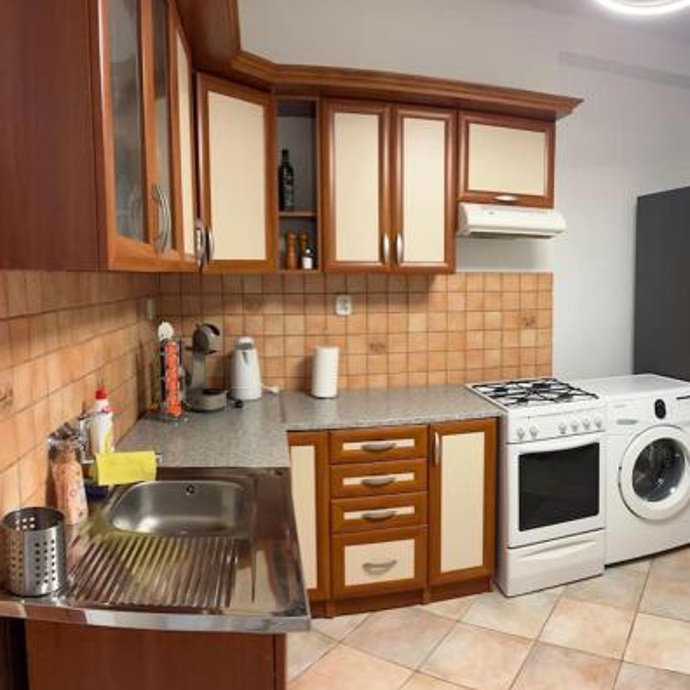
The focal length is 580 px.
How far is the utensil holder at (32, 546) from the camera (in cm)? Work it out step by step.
Edge pixels: (32, 506), (32, 598)
Real size ≈ 15.3 cm
Apparent size = 598 − 506 = 92 px
Depth = focal length × real size ÷ apparent size = 580 × 15.3 ÷ 92 = 96.5 cm
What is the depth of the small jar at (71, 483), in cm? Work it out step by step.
Edge pixels: (62, 441), (73, 525)
Real size ≈ 18.1 cm
Apparent size = √((73 − 62)² + (525 − 441)²) = 85 px
Depth = focal length × real size ÷ apparent size = 580 × 18.1 ÷ 85 = 123.5 cm
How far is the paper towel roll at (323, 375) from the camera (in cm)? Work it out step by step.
Edge pixels: (326, 345), (323, 399)
Real size ≈ 23.5 cm
Apparent size = √((326 − 323)² + (399 − 345)²) = 54 px
Depth = focal length × real size ÷ apparent size = 580 × 23.5 ÷ 54 = 252.4 cm
